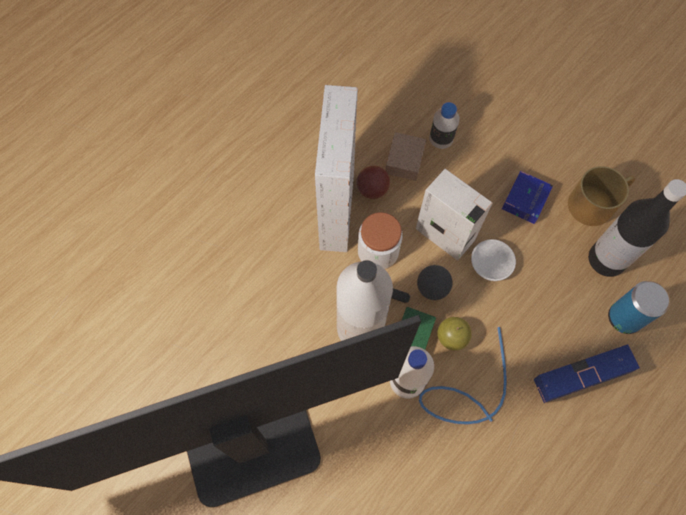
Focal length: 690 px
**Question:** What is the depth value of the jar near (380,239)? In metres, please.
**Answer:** 1.25

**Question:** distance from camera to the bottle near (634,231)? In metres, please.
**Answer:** 1.17

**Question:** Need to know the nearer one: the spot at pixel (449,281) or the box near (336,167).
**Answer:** box near (336,167)

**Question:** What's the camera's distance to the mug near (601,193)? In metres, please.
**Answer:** 1.40

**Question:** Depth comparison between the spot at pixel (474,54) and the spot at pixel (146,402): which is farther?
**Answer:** spot at pixel (474,54)

